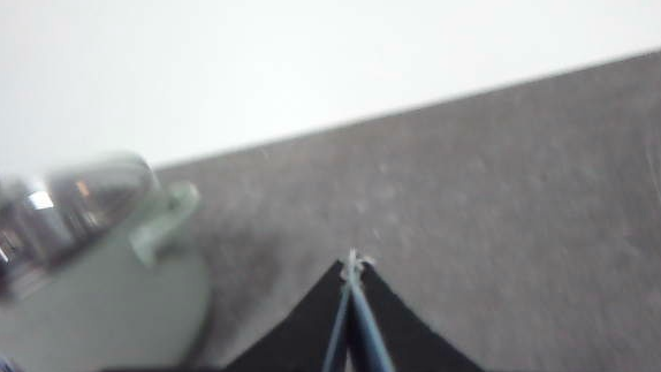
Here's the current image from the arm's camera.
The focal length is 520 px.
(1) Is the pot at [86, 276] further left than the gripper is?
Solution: yes
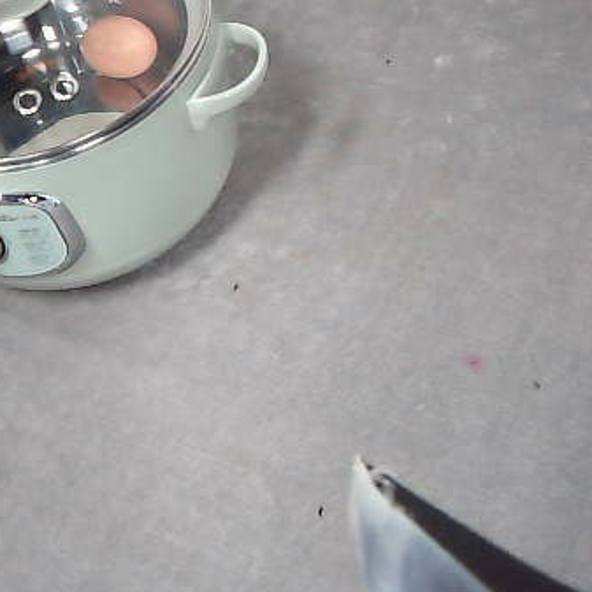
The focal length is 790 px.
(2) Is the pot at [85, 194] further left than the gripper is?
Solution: yes
